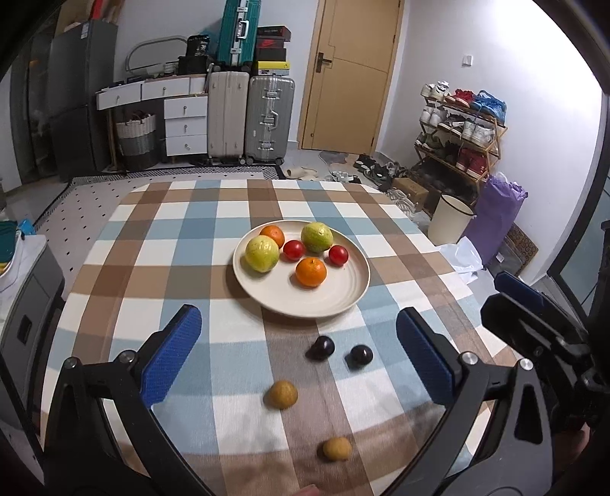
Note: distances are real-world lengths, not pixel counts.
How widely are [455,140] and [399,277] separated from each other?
61.80 inches

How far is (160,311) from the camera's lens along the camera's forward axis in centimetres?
25.0

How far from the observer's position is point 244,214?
1.476 ft

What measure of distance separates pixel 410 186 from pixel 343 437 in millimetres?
1643

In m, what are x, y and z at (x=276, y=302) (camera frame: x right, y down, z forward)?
(-0.028, 0.082, 0.290)

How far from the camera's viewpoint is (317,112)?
2.115 meters

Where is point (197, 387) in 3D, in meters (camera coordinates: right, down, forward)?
(-0.103, 0.152, 0.188)

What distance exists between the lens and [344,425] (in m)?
0.177

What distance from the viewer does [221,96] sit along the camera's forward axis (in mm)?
1418

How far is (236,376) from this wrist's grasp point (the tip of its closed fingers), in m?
0.149

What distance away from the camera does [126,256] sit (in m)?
0.307

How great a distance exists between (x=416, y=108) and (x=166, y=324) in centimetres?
246.0

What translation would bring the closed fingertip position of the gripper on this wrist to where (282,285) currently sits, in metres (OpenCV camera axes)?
(-0.022, 0.029, 0.186)

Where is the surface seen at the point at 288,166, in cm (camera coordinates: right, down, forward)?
(-8.7, -58.5, 186.4)

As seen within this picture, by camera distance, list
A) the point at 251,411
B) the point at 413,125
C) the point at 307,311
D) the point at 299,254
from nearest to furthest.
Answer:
the point at 251,411 → the point at 307,311 → the point at 299,254 → the point at 413,125

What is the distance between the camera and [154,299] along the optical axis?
26.1 cm

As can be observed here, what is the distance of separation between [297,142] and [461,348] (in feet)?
7.687

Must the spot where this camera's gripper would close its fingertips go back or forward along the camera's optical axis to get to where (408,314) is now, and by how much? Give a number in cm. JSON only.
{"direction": "back", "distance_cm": 3.5}

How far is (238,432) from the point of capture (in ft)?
0.523

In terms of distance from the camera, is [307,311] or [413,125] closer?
[307,311]

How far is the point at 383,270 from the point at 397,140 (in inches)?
90.95

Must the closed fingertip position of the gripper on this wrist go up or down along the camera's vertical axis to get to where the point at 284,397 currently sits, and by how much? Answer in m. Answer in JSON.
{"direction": "down", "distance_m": 0.111}

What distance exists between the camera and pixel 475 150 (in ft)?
3.586

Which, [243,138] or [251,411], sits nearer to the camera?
[251,411]

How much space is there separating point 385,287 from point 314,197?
11.26 inches

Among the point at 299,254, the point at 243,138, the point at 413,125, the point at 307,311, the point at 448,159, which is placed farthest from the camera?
the point at 413,125

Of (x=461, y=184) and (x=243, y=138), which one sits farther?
(x=243, y=138)
